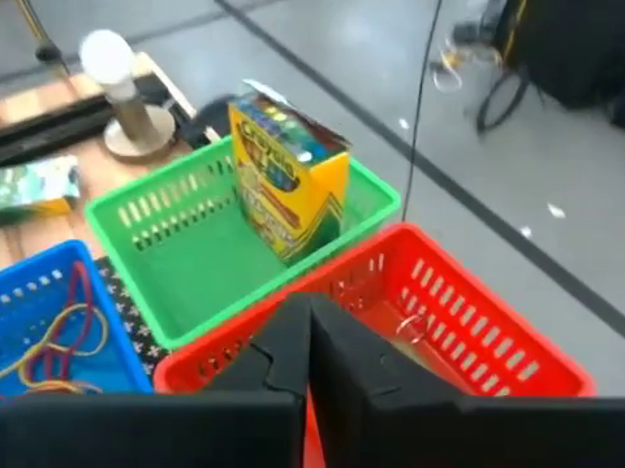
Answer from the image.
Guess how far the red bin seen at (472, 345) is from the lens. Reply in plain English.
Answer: The scene depth at the red bin seen at (472, 345) is 22.4 centimetres.
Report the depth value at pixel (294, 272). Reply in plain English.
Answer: Pixel (294, 272) is at a depth of 20.9 centimetres.
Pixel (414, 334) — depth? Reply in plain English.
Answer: Pixel (414, 334) is at a depth of 24.9 centimetres.
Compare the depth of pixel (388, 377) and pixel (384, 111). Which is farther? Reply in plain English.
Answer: Ranking pixel (388, 377) and pixel (384, 111) by depth, the farther comes out as pixel (384, 111).
